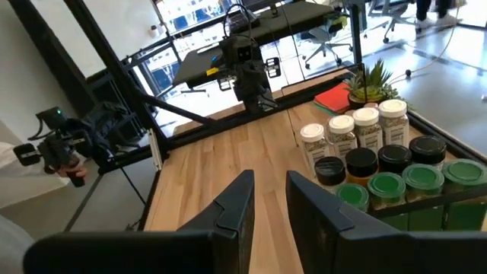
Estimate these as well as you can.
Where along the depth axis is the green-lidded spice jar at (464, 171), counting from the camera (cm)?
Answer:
29.8 cm
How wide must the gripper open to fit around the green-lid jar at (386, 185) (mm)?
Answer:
42 mm
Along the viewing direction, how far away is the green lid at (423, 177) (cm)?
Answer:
31.1 cm
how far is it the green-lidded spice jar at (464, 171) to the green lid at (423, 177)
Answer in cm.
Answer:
4.4 cm
